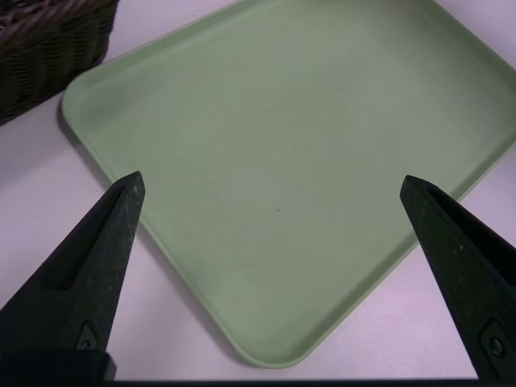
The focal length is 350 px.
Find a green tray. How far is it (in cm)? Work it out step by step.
Pixel: (274, 113)
Endpoints: (191, 24), (412, 245)
Size in the image = √((412 − 191)² + (245 − 24)²) = 313 px
True size ≈ 27.4 cm
Depth = focal length × true size ÷ size in the image = 350 × 27.4 ÷ 313 = 30.6 cm
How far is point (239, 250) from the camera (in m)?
0.26
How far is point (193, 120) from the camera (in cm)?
29.1
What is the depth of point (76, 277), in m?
0.08
